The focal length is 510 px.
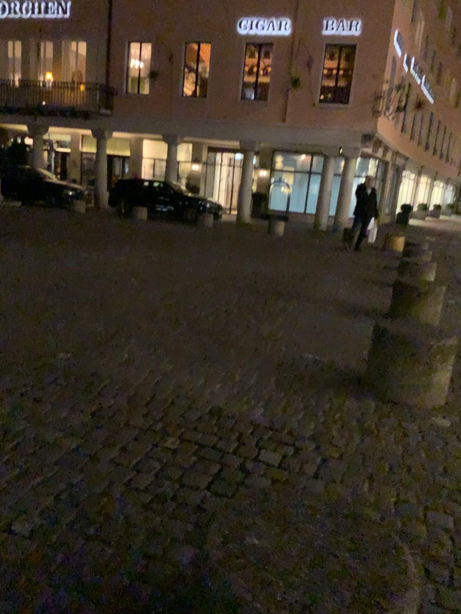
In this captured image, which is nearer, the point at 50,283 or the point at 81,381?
the point at 81,381

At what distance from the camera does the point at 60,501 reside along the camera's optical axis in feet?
5.94

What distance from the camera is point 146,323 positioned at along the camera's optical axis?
13.2 feet

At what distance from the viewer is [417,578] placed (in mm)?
1111

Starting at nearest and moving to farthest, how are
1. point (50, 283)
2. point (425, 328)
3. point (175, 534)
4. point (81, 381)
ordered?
point (175, 534) < point (81, 381) < point (425, 328) < point (50, 283)

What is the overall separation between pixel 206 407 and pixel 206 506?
4.43ft

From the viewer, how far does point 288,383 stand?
3.12 meters

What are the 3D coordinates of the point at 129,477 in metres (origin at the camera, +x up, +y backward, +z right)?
(-0.69, -2.00, -0.39)

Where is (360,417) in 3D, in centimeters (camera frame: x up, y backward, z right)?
(-64, -279, 71)

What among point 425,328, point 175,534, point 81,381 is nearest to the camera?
point 175,534

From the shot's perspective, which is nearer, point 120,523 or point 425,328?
point 120,523

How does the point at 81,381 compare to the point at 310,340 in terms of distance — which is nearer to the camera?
the point at 81,381

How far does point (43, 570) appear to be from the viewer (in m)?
1.51

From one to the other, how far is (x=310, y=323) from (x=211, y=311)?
88cm

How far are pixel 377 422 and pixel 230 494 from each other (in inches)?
60.2

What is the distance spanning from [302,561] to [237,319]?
133 inches

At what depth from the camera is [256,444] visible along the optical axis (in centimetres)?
237

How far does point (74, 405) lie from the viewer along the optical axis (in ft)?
8.36

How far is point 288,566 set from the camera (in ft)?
3.58

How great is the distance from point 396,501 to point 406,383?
1161 mm

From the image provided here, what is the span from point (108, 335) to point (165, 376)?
0.79 metres

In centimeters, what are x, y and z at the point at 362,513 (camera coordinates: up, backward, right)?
(-55, -131, 34)

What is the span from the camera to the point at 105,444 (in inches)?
88.0
